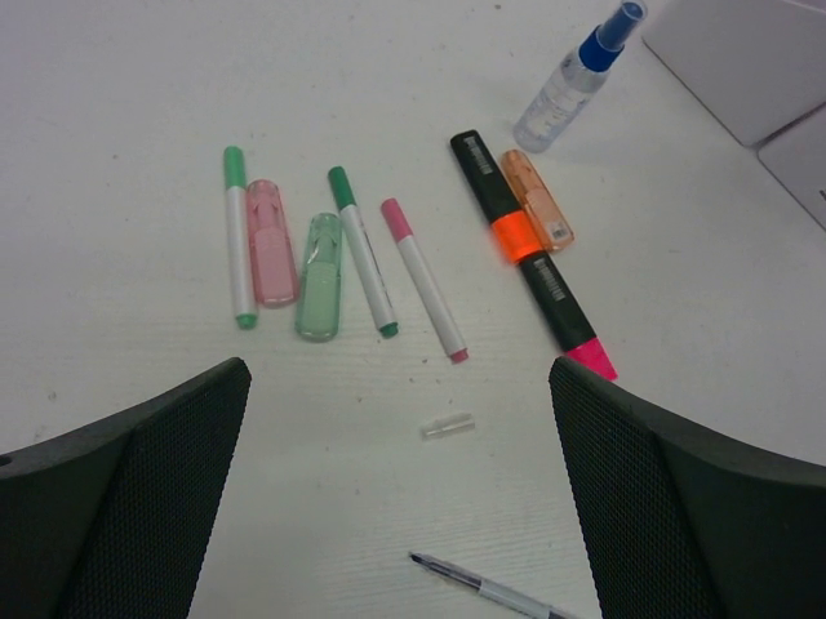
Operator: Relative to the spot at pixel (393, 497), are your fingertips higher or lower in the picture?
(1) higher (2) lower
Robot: (1) higher
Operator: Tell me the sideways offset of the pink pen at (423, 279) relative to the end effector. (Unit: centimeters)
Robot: Right: 1.1 centimeters.
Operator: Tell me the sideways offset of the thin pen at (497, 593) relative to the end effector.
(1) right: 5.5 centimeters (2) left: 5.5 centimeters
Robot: (1) right: 5.5 centimeters
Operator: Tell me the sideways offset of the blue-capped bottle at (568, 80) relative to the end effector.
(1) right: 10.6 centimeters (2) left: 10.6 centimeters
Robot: (1) right: 10.6 centimeters
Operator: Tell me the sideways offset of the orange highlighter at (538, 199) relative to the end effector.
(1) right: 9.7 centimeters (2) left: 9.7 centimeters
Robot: (1) right: 9.7 centimeters
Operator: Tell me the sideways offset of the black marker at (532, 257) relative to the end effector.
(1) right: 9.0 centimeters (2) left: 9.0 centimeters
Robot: (1) right: 9.0 centimeters
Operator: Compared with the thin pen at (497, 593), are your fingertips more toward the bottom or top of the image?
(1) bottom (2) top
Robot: (2) top
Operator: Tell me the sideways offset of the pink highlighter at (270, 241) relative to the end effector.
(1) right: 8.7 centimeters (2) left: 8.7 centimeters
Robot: (2) left: 8.7 centimeters
